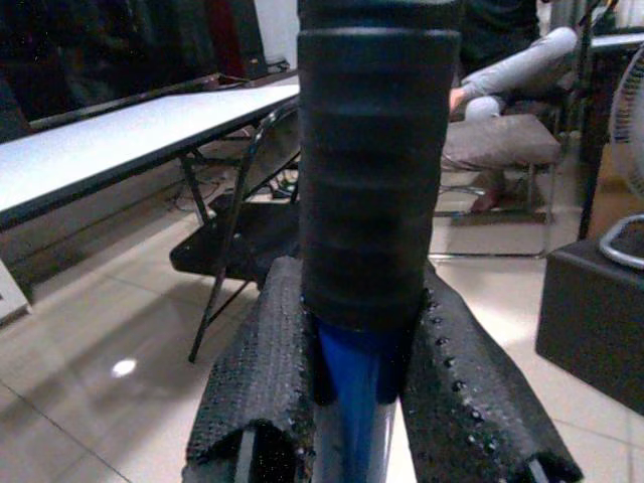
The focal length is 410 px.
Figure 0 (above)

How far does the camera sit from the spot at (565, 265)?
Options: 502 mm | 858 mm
858 mm
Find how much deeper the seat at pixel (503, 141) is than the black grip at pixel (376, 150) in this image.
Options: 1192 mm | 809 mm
1192 mm
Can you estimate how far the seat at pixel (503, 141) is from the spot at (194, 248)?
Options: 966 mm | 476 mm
966 mm
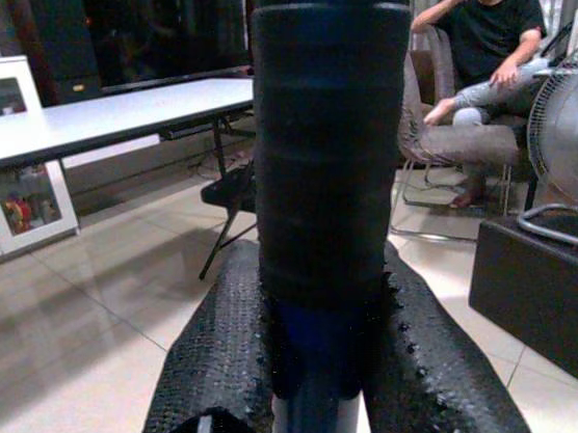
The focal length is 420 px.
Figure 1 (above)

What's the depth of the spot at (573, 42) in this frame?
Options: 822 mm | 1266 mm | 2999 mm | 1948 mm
1266 mm
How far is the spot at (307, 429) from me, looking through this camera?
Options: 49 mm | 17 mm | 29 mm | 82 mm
82 mm
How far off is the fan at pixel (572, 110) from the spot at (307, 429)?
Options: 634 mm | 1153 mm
1153 mm
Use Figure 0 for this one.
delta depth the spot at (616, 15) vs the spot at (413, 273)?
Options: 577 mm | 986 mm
986 mm
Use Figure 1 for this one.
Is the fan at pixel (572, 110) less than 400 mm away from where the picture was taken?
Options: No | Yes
No
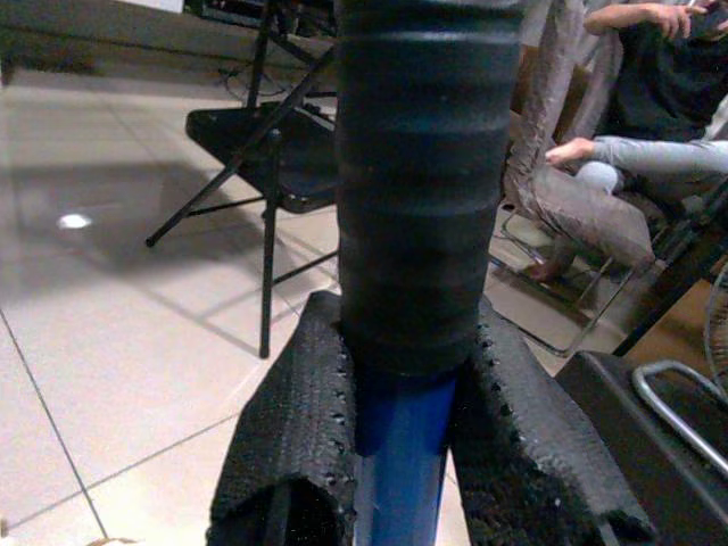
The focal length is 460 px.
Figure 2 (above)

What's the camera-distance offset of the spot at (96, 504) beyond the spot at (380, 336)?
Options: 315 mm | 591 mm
591 mm
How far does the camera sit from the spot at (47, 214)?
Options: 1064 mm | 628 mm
1064 mm
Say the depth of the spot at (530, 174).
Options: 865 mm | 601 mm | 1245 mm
1245 mm
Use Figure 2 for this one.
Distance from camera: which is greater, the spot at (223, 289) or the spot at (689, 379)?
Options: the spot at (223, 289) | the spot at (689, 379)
the spot at (223, 289)
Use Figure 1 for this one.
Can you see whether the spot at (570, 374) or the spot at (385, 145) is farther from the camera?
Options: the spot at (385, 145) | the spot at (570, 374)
the spot at (570, 374)
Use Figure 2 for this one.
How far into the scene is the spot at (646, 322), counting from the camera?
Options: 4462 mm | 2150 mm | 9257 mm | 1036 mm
1036 mm
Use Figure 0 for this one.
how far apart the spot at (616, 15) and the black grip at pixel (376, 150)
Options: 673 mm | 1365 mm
1365 mm
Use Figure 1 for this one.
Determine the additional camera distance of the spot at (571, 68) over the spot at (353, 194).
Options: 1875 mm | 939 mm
939 mm
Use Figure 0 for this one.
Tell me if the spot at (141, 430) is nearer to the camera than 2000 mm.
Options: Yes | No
Yes
